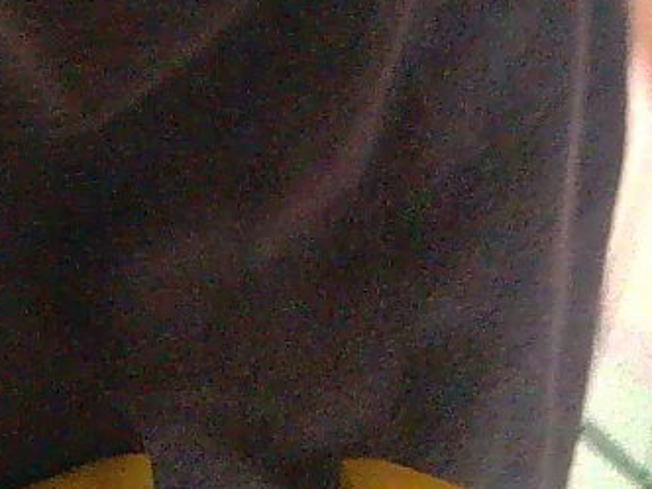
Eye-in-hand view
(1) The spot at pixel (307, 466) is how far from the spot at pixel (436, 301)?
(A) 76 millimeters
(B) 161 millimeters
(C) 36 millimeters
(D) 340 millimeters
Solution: C
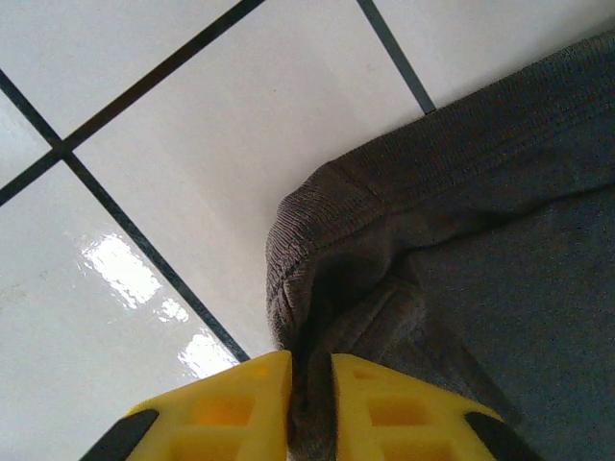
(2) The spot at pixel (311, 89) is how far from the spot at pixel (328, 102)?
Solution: 6 millimeters
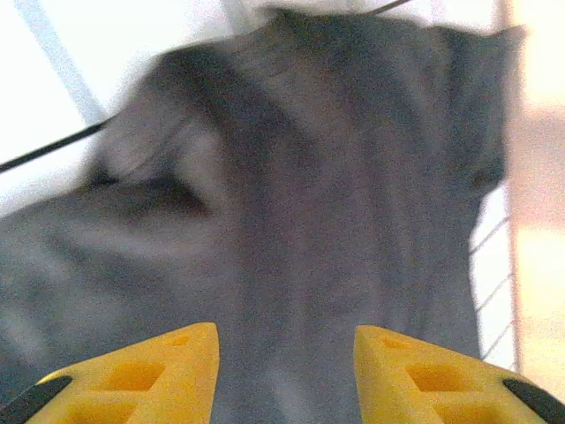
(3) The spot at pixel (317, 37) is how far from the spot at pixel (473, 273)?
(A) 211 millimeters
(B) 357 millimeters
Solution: B
